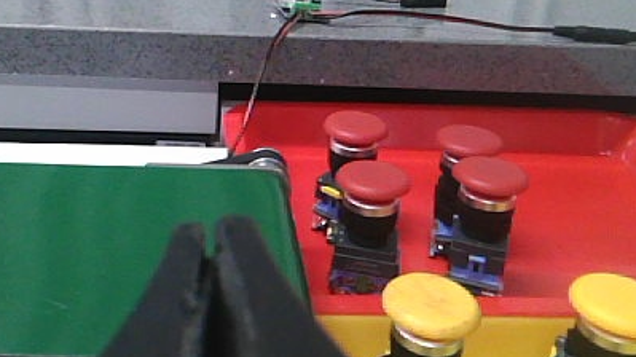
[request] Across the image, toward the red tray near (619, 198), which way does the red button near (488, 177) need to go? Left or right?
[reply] Right.
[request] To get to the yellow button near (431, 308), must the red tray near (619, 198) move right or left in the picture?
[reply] Left.
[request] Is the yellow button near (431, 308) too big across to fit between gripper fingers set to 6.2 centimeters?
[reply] No.
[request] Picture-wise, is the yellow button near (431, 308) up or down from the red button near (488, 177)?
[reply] Down.
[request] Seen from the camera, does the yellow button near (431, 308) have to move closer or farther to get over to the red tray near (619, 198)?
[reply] Farther.
